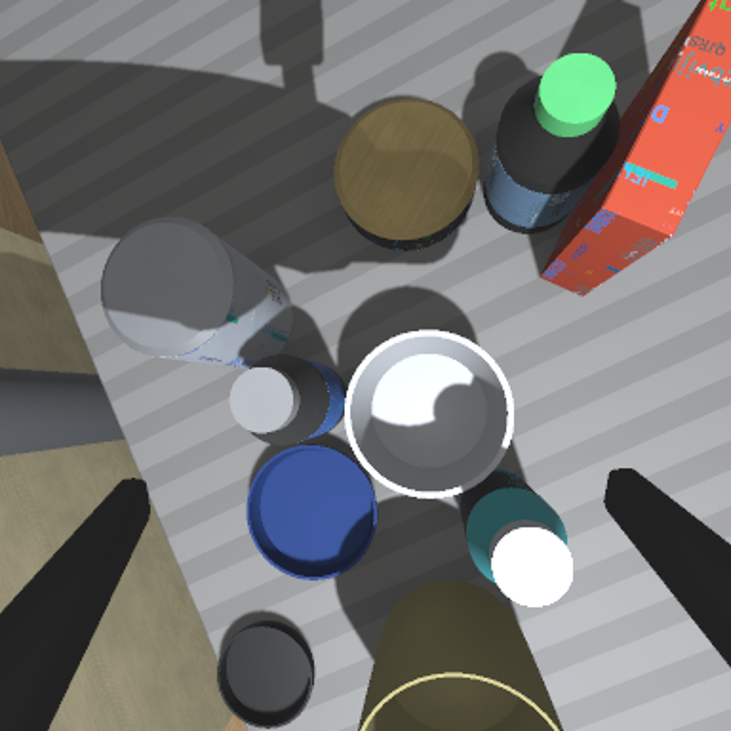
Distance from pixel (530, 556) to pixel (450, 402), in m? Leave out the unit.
0.144
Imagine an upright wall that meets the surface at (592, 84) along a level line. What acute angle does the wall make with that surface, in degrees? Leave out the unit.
90
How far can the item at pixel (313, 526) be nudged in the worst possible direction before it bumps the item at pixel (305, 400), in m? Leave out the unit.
0.005
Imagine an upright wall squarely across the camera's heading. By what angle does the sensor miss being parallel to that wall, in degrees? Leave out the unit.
83
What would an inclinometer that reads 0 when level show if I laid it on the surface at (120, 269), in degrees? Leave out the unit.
1
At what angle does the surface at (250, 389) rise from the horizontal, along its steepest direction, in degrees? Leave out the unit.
0
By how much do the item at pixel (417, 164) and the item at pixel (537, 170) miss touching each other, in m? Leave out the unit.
0.005
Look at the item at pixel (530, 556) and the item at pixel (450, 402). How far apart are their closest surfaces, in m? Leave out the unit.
0.005
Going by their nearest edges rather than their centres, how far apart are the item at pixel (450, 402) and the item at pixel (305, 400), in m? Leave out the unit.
0.009
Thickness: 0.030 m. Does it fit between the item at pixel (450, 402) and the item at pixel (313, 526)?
no
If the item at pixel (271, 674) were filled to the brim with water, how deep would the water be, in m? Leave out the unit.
0.010
